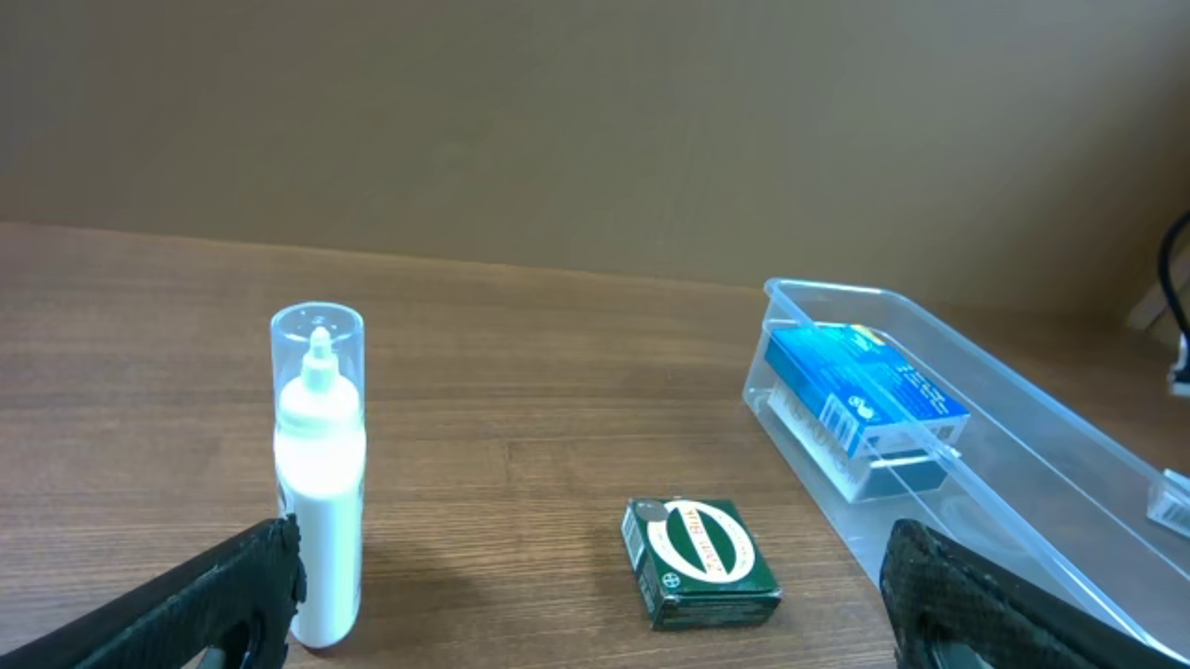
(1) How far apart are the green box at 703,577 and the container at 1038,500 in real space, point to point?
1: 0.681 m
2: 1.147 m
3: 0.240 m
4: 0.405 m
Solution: 3
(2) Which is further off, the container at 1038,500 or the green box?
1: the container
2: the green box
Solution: 1
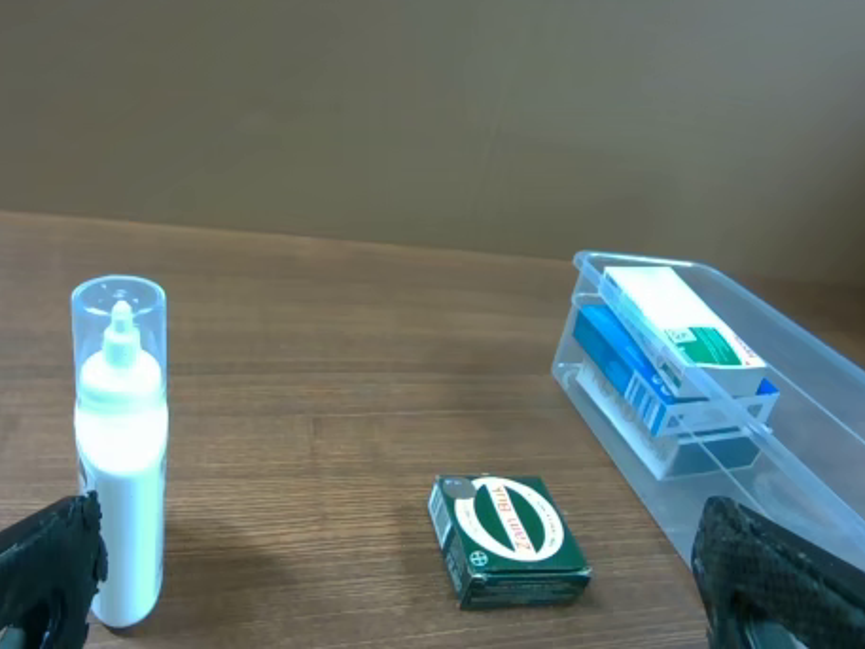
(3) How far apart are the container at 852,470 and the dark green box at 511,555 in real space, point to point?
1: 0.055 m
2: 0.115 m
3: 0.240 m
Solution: 3
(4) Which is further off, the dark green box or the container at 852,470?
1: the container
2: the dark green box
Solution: 1
